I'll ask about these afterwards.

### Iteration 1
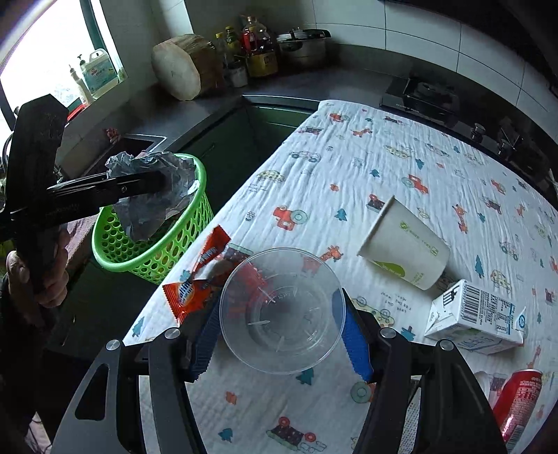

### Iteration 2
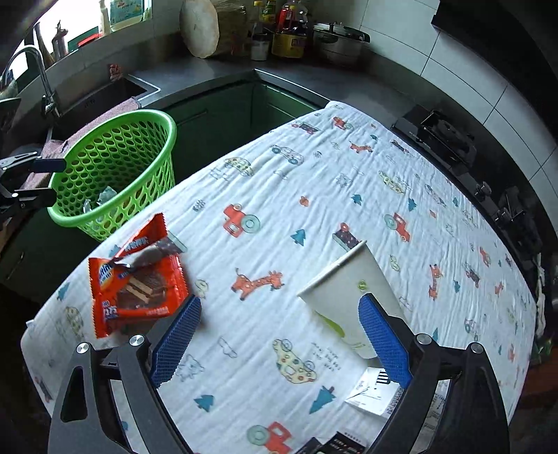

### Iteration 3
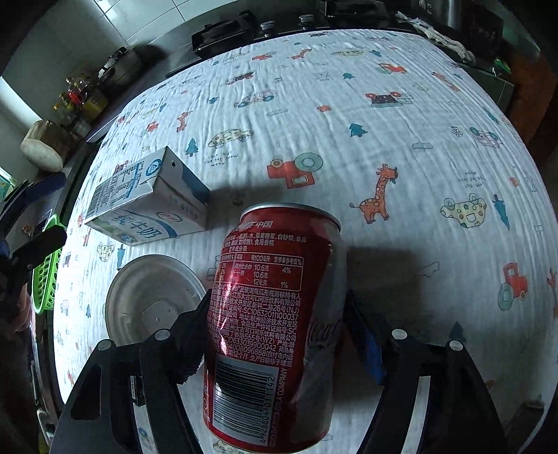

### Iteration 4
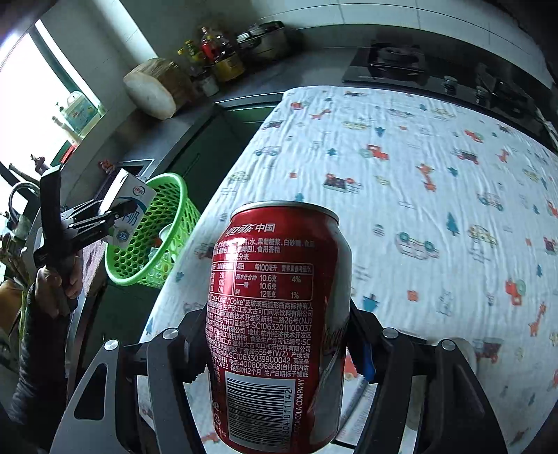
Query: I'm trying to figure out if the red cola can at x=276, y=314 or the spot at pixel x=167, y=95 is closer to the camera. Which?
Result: red cola can at x=276, y=314
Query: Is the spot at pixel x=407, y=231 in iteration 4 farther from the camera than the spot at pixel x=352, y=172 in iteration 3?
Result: yes
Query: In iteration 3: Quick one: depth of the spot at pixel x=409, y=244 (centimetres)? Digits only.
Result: 12.4
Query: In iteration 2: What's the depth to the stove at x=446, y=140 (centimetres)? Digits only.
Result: 44.8
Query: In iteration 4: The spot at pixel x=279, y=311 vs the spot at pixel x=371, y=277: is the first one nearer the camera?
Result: yes
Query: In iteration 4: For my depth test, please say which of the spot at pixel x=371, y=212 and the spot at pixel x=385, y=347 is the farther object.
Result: spot at pixel x=371, y=212
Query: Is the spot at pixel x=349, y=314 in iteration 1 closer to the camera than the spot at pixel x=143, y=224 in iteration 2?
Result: yes
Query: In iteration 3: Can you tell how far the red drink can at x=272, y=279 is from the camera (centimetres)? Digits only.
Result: 7.5
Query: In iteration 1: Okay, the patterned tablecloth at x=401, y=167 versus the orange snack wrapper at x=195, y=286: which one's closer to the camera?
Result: orange snack wrapper
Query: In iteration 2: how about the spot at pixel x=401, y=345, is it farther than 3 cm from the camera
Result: yes
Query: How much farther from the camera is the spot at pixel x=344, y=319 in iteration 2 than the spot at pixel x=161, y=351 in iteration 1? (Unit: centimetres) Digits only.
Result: 8.5
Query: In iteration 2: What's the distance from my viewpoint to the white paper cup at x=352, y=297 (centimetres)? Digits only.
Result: 14.3
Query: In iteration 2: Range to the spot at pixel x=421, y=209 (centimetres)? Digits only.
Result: 28.0
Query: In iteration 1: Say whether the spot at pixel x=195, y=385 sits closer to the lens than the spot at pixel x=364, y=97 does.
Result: yes
